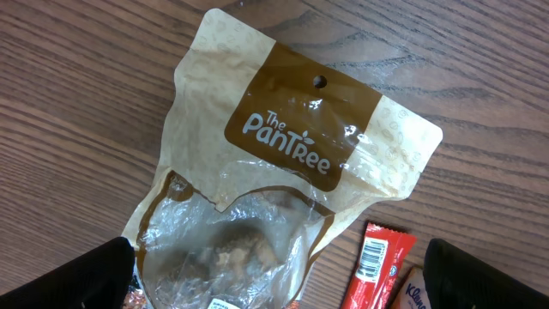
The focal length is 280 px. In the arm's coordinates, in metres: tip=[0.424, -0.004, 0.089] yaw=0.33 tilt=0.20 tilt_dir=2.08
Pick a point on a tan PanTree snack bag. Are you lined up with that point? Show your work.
Tan PanTree snack bag: at (292, 147)
Spot straight below the gripper: (277, 184)
Gap right in the image ≈ 0.008 m
Gap up in the image ≈ 0.021 m
Image right, in the arm's axes = (cos(yaw), sin(yaw)) = (cos(0.33), sin(0.33)) = (0.946, 0.324)
Image up, in the arm's axes = (-sin(yaw), cos(yaw)) = (-0.324, 0.946)
Move = gap right × image right + gap up × image up = 0.008 × (0.946, 0.324) + 0.021 × (-0.324, 0.946) = (0.001, 0.022) m
Goal = tip + move = (0.424, -0.004) + (0.001, 0.022) = (0.425, 0.018) m
Distance to move = √(0.001² + 0.022²) = 0.022 m
Lined up (within 0.02 m)? 0.022 ≥ 0.02, so no
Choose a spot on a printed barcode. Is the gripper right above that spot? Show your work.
Printed barcode: at (374, 248)
Spot straight below the gripper: (277, 184)
Gap right in the image ≈ 0.067 m
Gap up in the image ≈ -0.052 m
Image right, in the arm's axes = (cos(yaw), sin(yaw)) = (cos(0.33), sin(0.33)) = (0.946, 0.324)
Image up, in the arm's axes = (-sin(yaw), cos(yaw)) = (-0.324, 0.946)
Move = gap right × image right + gap up × image up = 0.067 × (0.946, 0.324) + (-0.052) × (-0.324, 0.946) = (0.080, -0.027) m
Goal = tip + move = (0.424, -0.004) + (0.080, -0.027) = (0.504, -0.031) m
Distance to move = √(0.080² + (-0.027)²) = 0.084 m
Lined up (within 0.02 m)? 0.084 ≥ 0.02, so no
